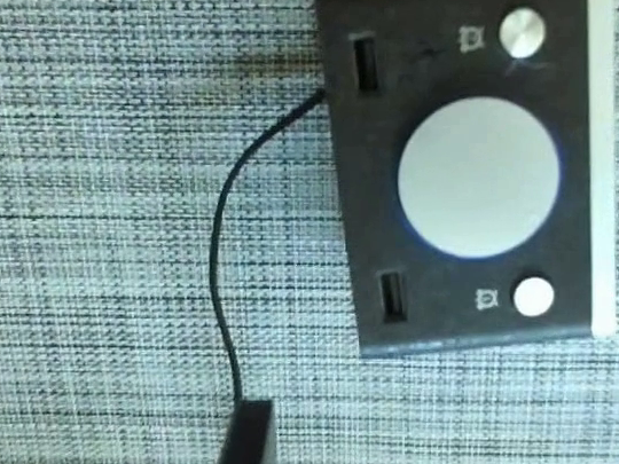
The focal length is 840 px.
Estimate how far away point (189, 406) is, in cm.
30.4
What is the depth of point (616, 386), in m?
0.295
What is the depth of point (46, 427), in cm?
31.1
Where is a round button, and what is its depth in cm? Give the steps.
Location: (480, 158)
Opposite edges: (420, 235), (536, 119)
Size in pixels = √((536 - 420)² + (235 - 119)²) = 164 px
Physical size ≈ 3.8 cm
Depth = focal length · physical size / size in pixels = 840 · 3.8 / 164 = 19.5 cm
